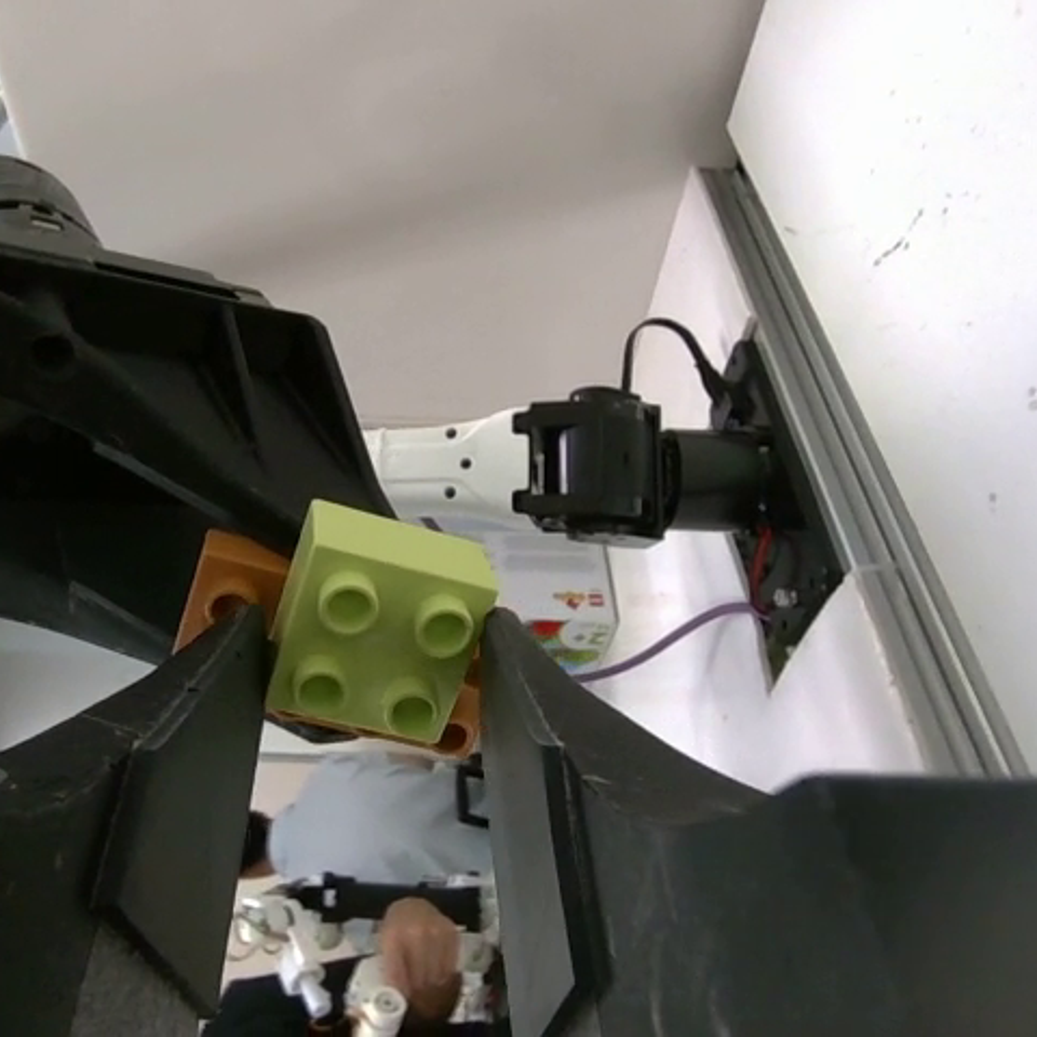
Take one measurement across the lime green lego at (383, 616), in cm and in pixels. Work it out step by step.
True span ≈ 3.4 cm
Opposite edges: (355, 725), (407, 527)
Apparent span = sqrt((407 - 355)^2 + (725 - 527)^2) = 205 px
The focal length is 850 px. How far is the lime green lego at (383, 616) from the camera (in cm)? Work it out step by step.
Distance from the camera = focal length * true span / apparent span = 850 * 3.4 / 205 = 14.1 cm
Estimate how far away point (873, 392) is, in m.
0.415
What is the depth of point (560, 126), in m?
0.645
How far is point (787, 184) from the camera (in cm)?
52.1
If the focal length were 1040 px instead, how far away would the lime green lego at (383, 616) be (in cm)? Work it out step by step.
Distance from the camera = focal length * true span / apparent span = 1040 * 3.4 / 205 = 17.2 cm
